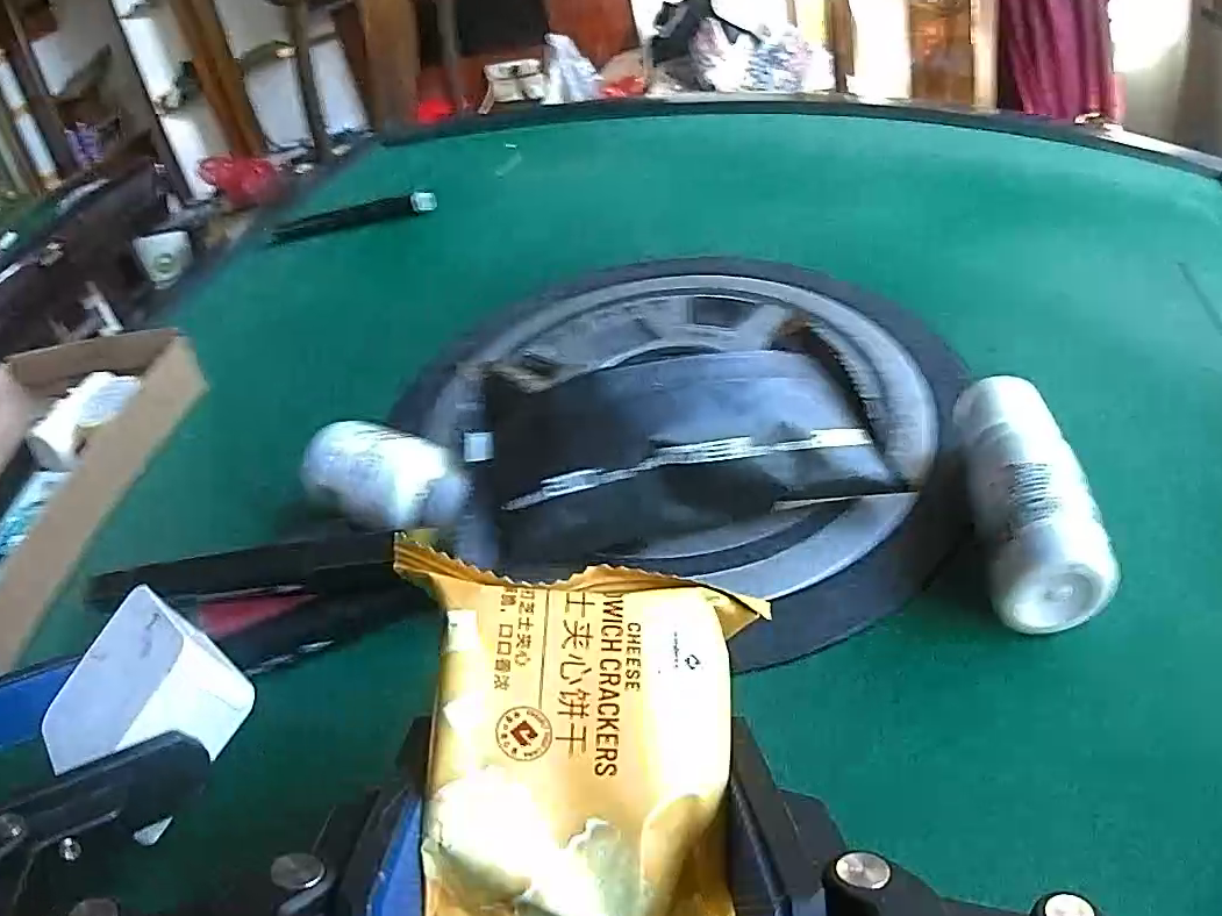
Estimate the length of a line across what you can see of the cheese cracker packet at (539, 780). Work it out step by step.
Actual size ≈ 4.4 cm
Opposite edges: (425, 777), (727, 786)
Size in the image = √((727 − 425)² + (786 − 777)²) = 302 px
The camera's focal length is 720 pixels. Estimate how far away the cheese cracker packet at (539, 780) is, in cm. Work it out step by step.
Distance = focal length × actual size ÷ size in the image = 720 × 4.4 ÷ 302 = 10.5 cm
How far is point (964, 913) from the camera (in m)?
0.070
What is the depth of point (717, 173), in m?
0.415
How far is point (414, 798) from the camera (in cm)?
9.7
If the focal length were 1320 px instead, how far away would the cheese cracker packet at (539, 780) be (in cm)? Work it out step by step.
Distance = focal length × actual size ÷ size in the image = 1320 × 4.4 ÷ 302 = 19.2 cm
